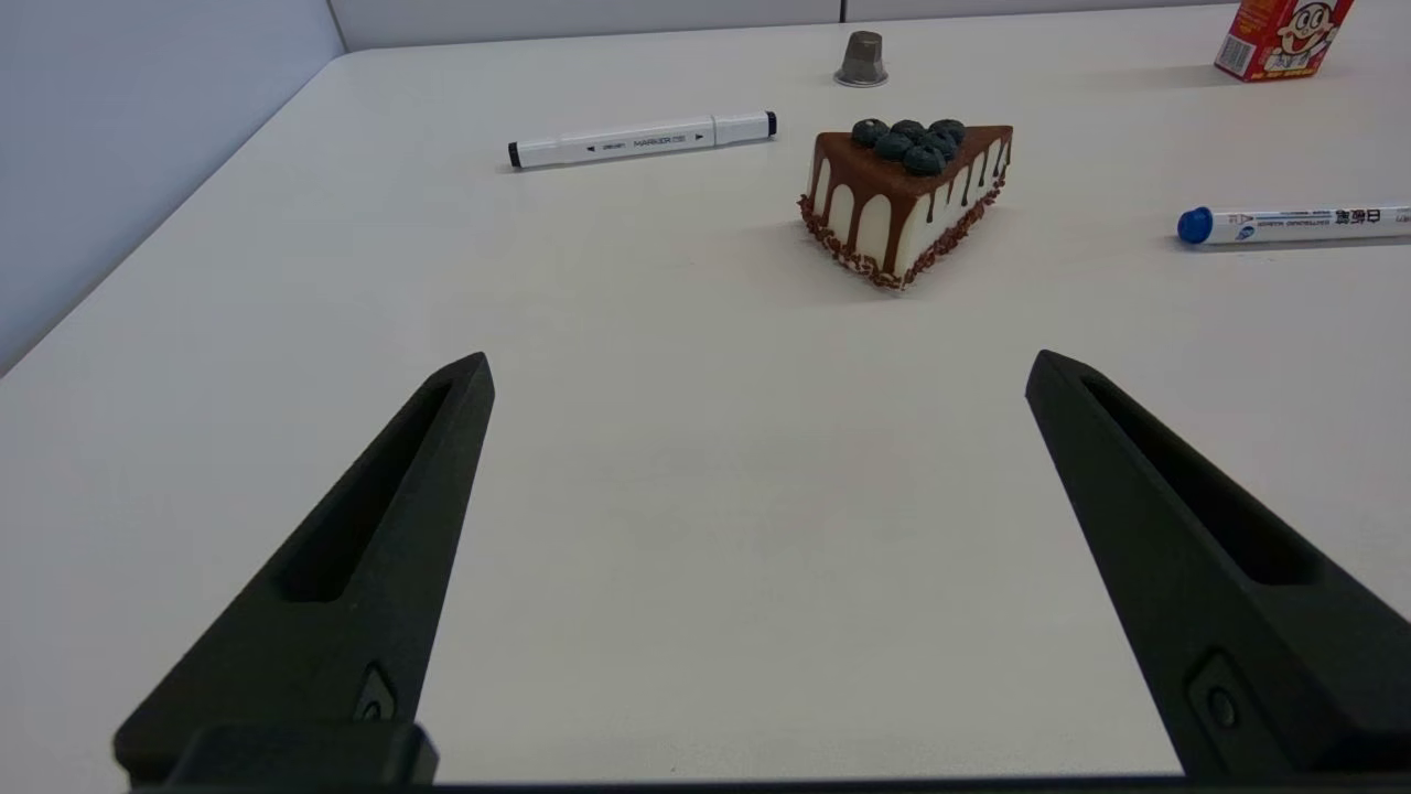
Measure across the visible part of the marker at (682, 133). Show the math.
Physical size ≈ 15.1 cm
Edges: (510, 154), (776, 123)
Apparent size = √((776 - 510)² + (154 - 123)²) = 268 px
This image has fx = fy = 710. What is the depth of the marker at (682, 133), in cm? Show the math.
Depth = focal length × physical size / apparent size = 710 × 15.1 / 268 = 40.0 cm
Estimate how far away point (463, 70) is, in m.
0.529
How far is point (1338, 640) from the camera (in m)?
0.067
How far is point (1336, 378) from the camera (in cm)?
24.9
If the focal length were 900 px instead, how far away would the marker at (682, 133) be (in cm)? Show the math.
Depth = focal length × physical size / apparent size = 900 × 15.1 / 268 = 50.7 cm
